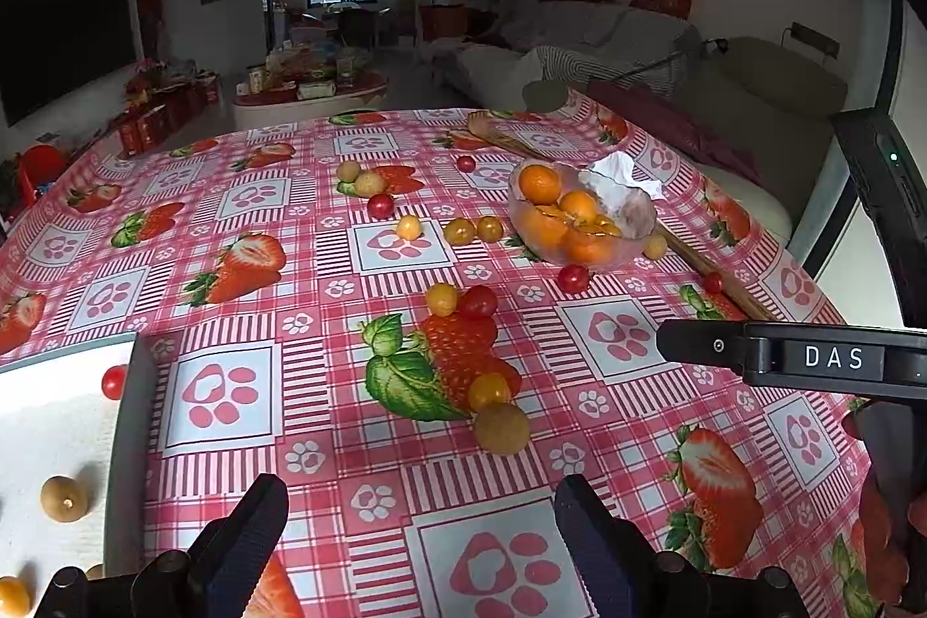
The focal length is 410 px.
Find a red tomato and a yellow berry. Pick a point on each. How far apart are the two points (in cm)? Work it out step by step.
Red tomato: at (114, 381), depth ≈ 19.1 cm
Yellow berry: at (487, 391), depth ≈ 19.7 cm
Difference across the image ≈ 21.4 cm
Depth difference = 19.7 - 19.1 = 0.6 cm
Distance = √(difference across the image² + depth difference²) = √(21.4² + 0.6²) = 21.4 cm
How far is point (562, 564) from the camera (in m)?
0.158
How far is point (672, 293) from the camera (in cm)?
28.3
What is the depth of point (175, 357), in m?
0.227
